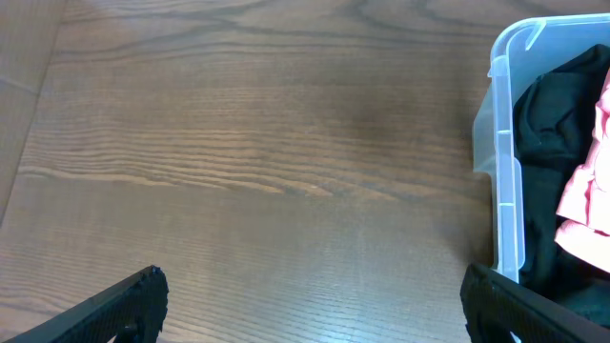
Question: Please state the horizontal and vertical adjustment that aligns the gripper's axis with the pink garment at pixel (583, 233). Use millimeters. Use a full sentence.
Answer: To line the gripper up with the pink garment at pixel (583, 233) in its own frame, it should move 205 mm to the right and 69 mm down.

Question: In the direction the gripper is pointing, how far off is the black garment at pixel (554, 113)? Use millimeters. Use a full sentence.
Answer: Measured along the approach axis, the fingertips are short of the black garment at pixel (554, 113) by 176 mm.

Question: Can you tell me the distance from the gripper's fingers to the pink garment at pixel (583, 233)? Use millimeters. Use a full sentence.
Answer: Distance from the claw tips to the pink garment at pixel (583, 233) is estimated at 244 mm.

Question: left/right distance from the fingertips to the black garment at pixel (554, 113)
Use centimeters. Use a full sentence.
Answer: Measured sideways from the fingers, the position of the black garment at pixel (554, 113) is 20.2 cm to the right.

